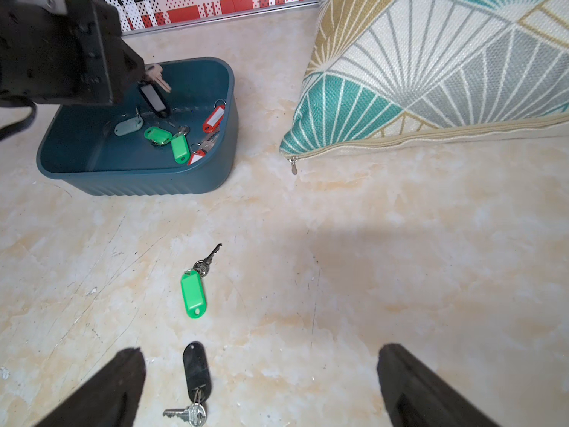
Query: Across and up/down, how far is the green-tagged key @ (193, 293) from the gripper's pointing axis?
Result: 7.1 cm to the left / 9.6 cm down.
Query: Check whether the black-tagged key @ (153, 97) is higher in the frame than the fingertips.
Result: Yes.
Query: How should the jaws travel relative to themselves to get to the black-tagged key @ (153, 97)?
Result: 13.7 cm to the left / 7.7 cm up / 29.1 cm forward.
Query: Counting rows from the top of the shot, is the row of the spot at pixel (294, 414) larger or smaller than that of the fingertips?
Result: Larger.
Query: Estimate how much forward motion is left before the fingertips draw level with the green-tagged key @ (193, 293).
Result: Approximately 14.8 cm.
